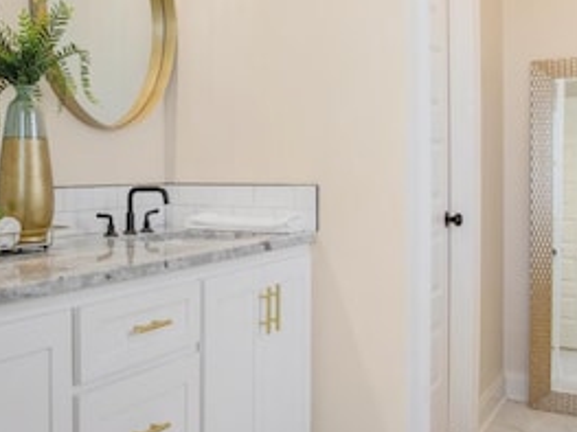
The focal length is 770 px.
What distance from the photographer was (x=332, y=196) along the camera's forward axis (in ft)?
8.39

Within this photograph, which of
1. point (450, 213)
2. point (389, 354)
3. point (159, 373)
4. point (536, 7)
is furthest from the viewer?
point (536, 7)

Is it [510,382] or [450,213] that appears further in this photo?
[510,382]

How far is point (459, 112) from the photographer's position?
3.31 meters

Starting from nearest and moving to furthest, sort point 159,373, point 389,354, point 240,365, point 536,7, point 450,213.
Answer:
point 159,373
point 240,365
point 389,354
point 450,213
point 536,7

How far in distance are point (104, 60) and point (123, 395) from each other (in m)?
1.28

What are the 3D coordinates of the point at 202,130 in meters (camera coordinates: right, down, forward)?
(-0.31, -0.31, 2.75)

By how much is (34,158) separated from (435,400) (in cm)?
197

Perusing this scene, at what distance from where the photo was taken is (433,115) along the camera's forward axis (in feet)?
10.2

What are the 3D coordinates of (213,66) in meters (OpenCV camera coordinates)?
(-0.27, -0.53, 2.73)

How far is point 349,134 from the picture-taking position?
2520 millimetres

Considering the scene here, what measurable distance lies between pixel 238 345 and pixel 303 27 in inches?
43.2

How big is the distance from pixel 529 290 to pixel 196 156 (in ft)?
6.24

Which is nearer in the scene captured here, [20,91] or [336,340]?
[20,91]

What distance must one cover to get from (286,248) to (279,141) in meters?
0.43

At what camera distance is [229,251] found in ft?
6.59

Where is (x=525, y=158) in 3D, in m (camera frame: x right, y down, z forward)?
(1.08, -0.27, 3.92)

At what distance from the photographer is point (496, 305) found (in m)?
3.85

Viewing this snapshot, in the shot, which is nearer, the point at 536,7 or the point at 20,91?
the point at 20,91

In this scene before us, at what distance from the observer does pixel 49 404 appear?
4.58ft

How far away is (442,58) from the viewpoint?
325 centimetres

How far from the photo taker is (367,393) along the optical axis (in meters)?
2.54

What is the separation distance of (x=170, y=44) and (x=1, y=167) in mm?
1057
